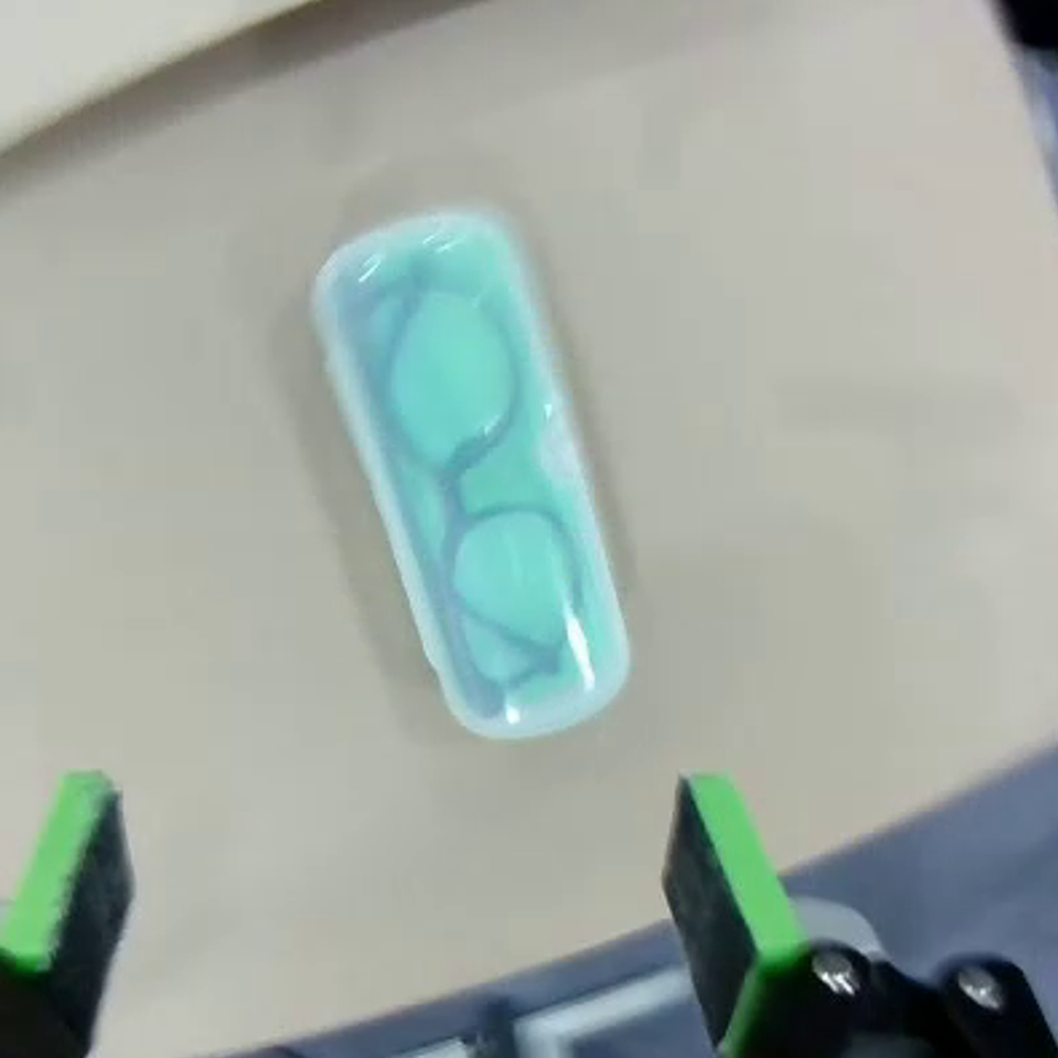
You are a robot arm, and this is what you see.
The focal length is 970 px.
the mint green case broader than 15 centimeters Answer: No.
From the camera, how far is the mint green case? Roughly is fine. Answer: 28 centimeters.
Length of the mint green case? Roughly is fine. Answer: 16 centimeters.
